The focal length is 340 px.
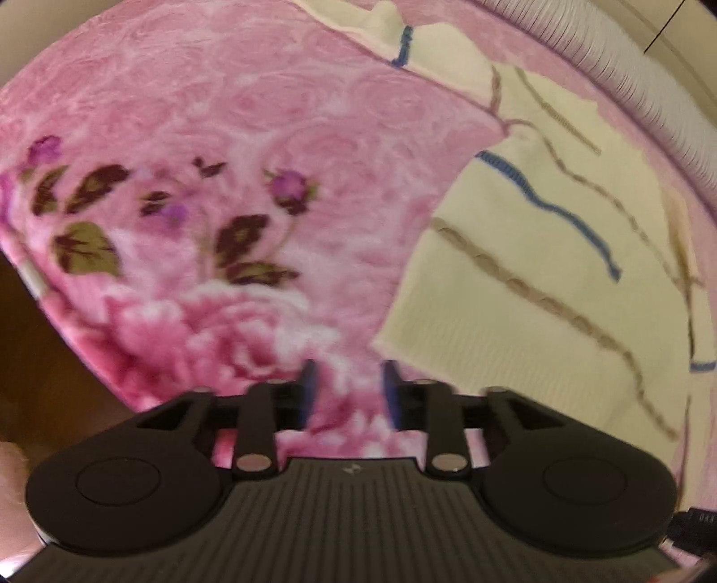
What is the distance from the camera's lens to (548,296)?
0.857 ft

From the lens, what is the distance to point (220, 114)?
0.877 feet

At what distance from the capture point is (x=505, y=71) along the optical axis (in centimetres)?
42.9

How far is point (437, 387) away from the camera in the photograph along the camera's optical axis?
9.8cm

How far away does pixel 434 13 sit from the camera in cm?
47.0

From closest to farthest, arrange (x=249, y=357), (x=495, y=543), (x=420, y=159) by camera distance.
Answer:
(x=495, y=543), (x=249, y=357), (x=420, y=159)

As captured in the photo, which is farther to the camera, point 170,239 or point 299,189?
point 299,189

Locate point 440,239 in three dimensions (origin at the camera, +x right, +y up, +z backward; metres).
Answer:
(0.069, 0.037, -0.260)

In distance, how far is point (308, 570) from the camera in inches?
1.40

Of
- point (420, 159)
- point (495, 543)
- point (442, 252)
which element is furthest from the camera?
point (420, 159)

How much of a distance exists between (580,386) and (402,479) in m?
0.26

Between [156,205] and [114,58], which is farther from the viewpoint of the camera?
[114,58]

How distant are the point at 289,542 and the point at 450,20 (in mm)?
722

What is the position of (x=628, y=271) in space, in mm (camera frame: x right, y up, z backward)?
(335, 17, -309)

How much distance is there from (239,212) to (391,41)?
0.34 meters

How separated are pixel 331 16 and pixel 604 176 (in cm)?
46.6

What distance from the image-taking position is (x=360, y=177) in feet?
0.90

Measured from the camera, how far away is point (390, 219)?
0.871 feet

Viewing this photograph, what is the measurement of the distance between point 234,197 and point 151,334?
11.8cm

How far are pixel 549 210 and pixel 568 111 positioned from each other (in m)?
0.30

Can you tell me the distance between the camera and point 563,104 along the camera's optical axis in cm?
43.3

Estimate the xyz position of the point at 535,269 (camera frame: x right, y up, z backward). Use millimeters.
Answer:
(162, 15, -270)
